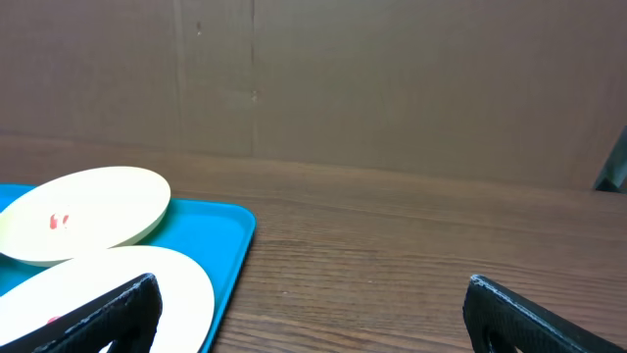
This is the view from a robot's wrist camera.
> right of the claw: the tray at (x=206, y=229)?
no
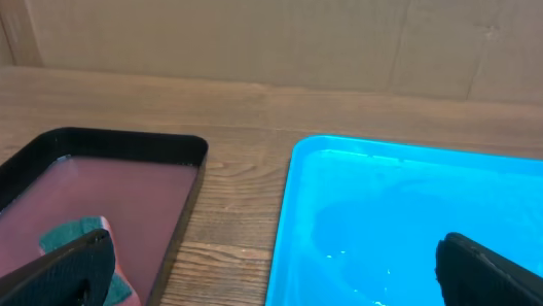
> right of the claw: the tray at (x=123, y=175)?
no
